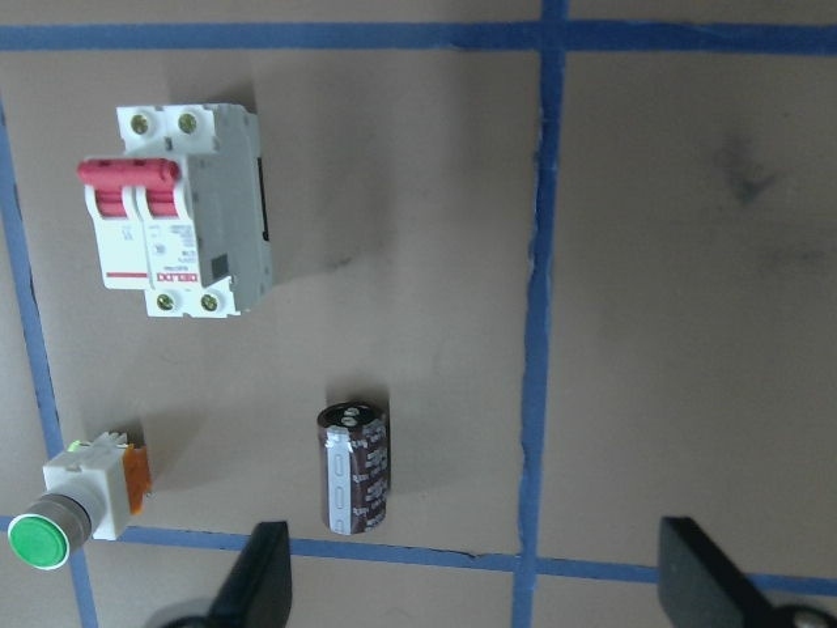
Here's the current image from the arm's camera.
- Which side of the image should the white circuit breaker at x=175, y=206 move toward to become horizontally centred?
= right
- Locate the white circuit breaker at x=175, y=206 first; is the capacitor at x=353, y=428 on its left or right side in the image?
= right
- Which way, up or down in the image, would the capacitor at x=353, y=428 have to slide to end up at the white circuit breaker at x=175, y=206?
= up
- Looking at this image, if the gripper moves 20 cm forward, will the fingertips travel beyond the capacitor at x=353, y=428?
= yes
